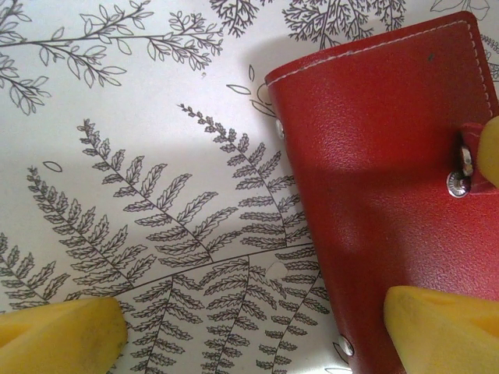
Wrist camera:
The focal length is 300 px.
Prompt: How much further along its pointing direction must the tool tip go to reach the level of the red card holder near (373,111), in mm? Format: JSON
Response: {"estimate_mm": 19}

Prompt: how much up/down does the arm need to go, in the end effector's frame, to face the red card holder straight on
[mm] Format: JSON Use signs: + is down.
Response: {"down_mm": -54}

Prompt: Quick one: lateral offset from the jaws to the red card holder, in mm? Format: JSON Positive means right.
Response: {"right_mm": 33}

